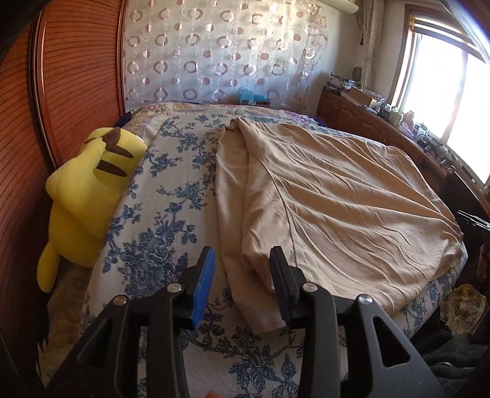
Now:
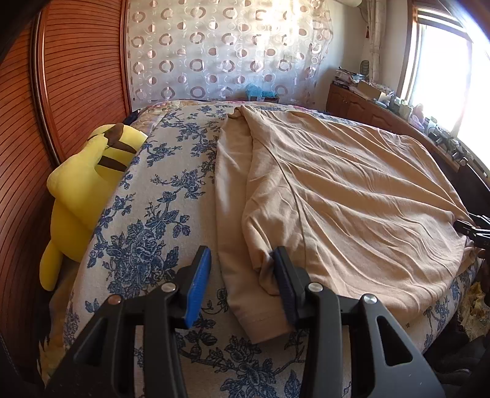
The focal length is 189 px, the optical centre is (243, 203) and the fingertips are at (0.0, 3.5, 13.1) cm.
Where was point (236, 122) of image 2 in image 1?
[232, 134]
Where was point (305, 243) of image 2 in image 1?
[295, 250]
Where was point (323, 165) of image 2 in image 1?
[312, 179]
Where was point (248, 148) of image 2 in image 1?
[244, 162]
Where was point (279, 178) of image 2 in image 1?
[272, 193]
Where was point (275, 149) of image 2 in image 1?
[269, 164]
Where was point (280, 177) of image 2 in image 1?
[274, 192]
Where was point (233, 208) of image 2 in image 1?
[234, 219]
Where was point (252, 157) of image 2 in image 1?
[248, 171]
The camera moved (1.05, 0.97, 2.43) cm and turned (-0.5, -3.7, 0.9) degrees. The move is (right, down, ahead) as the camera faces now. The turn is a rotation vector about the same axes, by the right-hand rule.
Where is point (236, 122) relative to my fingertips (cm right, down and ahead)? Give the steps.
Same point in image 1: (232, 134)
Lens distortion: too large to triangulate
Depth ~ 26.4 cm
Right of the camera ~ -1.0 cm
Down from the camera ~ -12.1 cm
Offset = (right, down, depth) - fingertips = (-1.0, -12.1, 26.4) - (0.0, 3.5, 13.1) = (-1.0, -15.6, 13.3) cm
Between the fingers? no
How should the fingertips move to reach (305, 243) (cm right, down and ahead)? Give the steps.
Same point in image 1: (295, 250)
Lens distortion: small
Without the rotation = (295, 250) rotated by (0.5, 3.7, -0.9) degrees = (309, 248)
Disparity in y = 248 - 243 = 5 px, too small to triangulate
Depth ~ 11.8 cm
Right of the camera ~ 4.1 cm
Down from the camera ~ 2.7 cm
Offset = (right, down, depth) - fingertips = (4.1, 2.7, 11.8) - (0.0, 3.5, 13.1) = (4.1, -0.8, -1.3) cm
Between the fingers? maybe
